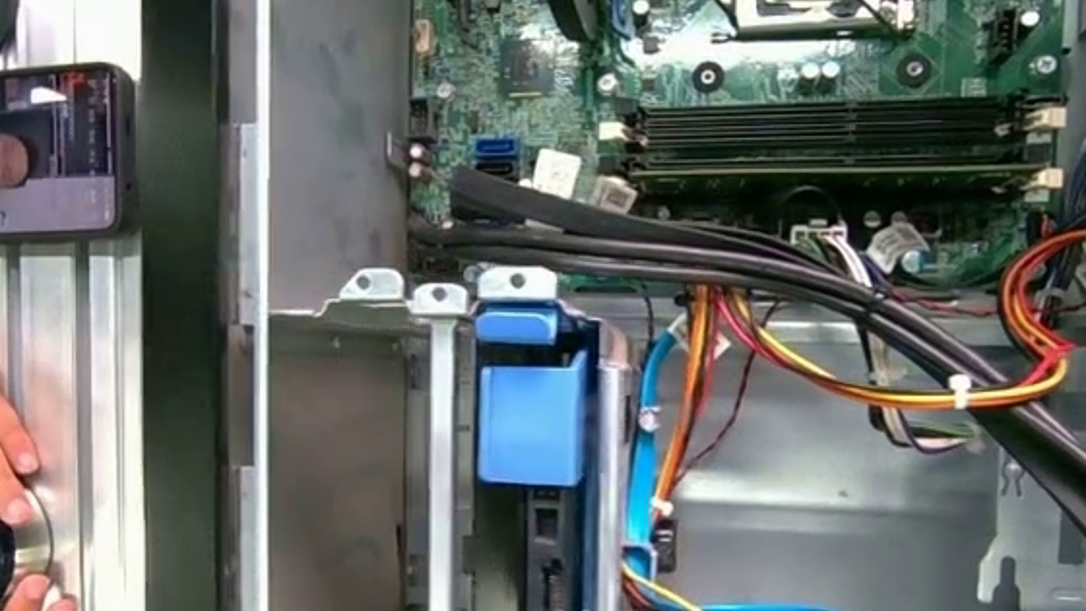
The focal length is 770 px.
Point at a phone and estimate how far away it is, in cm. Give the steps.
Position in the image: (28, 148)
Opposite edges: (23, 70), (29, 237)
Apparent span = sqrt((29 - 23)**2 + (237 - 70)**2) = 167 px
True span ~ 7.8 cm
Distance = focal length * true span / apparent span = 770 * 7.8 / 167 = 36.0 cm
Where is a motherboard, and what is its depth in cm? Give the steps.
Position in the image: (792, 84)
Opposite edges: (412, 109), (1061, 109)
Apparent span = 1061 - 412 = 649 px
True span ~ 23.4 cm
Distance = focal length * true span / apparent span = 770 * 23.4 / 649 = 27.8 cm
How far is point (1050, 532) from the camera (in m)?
0.241
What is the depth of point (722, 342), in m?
0.243
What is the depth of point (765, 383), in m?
0.313
